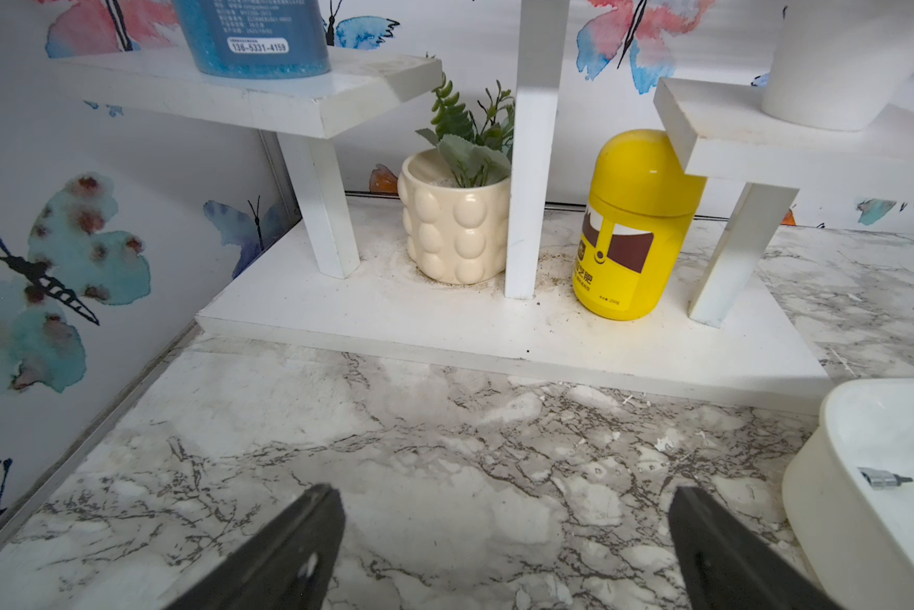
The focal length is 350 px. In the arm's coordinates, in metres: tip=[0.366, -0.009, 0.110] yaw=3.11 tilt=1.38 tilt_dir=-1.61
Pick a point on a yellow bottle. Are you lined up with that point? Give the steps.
Yellow bottle: at (643, 194)
Spot straight below the gripper: below the image
Offset right in the image ≈ 0.085 m
Offset up in the image ≈ 0.164 m
Image right, in the arm's axes = (cos(yaw), sin(yaw)) = (cos(3.11), sin(3.11)) = (-1.000, 0.032)
Image up, in the arm's axes = (-sin(yaw), cos(yaw)) = (-0.032, -1.000)
Move = offset right × image right + offset up × image up = 0.085 × (-1.000, 0.032) + 0.164 × (-0.032, -1.000) = (-0.090, -0.161) m
Goal = tip + move = (0.366, -0.009) + (-0.090, -0.161) = (0.276, -0.170) m
Length of the move = √((-0.090)² + (-0.161)²) = 0.184 m
Lined up (within 0.02 m)? 0.184 ≥ 0.02, so no
